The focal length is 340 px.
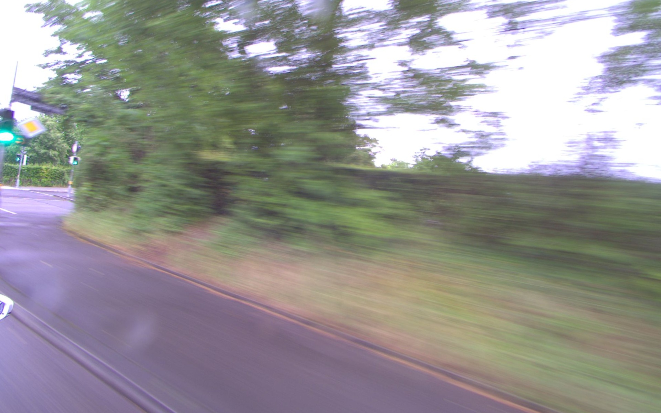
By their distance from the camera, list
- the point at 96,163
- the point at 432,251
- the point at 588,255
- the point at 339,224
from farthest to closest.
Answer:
1. the point at 96,163
2. the point at 339,224
3. the point at 432,251
4. the point at 588,255

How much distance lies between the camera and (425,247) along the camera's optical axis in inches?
187

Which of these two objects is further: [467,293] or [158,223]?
[158,223]

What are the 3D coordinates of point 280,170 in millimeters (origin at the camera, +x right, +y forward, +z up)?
(-883, 5805, 739)

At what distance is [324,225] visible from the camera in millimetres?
5116

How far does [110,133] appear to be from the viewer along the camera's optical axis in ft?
33.8

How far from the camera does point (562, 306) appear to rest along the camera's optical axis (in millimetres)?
3655

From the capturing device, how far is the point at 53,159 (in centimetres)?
3569

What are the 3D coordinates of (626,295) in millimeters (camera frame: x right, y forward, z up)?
(3125, 3606, -814)

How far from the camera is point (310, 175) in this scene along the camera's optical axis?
17.3ft

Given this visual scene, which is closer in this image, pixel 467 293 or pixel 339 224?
pixel 467 293

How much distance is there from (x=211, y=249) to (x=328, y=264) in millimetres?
2350

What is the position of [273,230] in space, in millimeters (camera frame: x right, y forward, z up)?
(-1074, 6206, -263)

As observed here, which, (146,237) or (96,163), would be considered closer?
(146,237)

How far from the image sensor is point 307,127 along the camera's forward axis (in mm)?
5061

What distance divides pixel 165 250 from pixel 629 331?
24.7ft

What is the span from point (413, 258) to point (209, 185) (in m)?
7.84

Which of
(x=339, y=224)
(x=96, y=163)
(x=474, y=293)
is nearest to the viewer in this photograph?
(x=474, y=293)

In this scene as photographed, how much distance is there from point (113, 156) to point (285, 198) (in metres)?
6.34

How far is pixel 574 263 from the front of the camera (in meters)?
3.79

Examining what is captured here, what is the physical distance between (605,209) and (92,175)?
38.1ft

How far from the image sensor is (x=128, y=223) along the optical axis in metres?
8.24

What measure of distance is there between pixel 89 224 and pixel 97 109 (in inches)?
145
